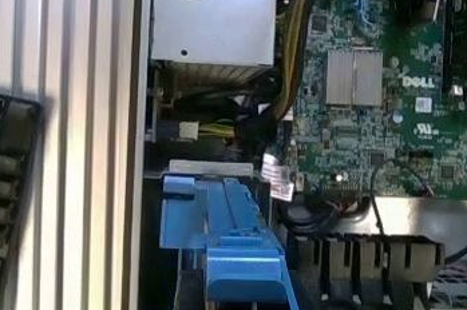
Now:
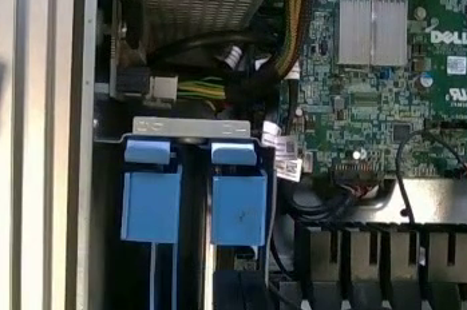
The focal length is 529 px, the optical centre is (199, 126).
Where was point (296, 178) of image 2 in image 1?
[289, 198]
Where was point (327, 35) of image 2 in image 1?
[317, 79]
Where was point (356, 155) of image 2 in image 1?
[339, 178]
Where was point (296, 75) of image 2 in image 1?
[290, 117]
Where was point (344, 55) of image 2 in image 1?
[330, 96]
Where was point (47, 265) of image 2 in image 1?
[86, 262]
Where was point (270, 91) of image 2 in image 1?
[270, 128]
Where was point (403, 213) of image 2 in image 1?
[376, 225]
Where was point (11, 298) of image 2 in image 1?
[56, 289]
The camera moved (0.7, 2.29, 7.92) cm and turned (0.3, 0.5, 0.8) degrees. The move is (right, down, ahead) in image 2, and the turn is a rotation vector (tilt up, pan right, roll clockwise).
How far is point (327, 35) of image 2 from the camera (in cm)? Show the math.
Same point in image 1: (317, 79)
Lens distortion: small
Without the rotation = (317, 79) rotated by (-0.3, -0.5, -0.8) degrees = (311, 80)
Shift in y = 80 − 35 = 45 px
Pixels from centre = 80 − 126 = -46 px
Depth = (focal length × move down − pixels from centre × move ahead) / shift = (529 × 2.29 − (-46) × 7.92) / 45 = (1211.41 − (-364.32)) / 45 = 1575.73 / 45 = 35.0 cm
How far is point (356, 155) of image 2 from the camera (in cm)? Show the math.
Same point in image 1: (339, 178)
Lens distortion: small
Without the rotation = (339, 178) rotated by (-0.3, -0.5, -0.8) degrees = (335, 179)
Shift in y = 179 − 155 = 24 px
Pixels from centre = 179 − 126 = 53 px
Depth = (focal length × move down − pixels from centre × move ahead) / shift = (529 × 2.29 − 53 × 7.92) / 24 = (1211.41 − 419.76) / 24 = 791.65 / 24 = 33.0 cm
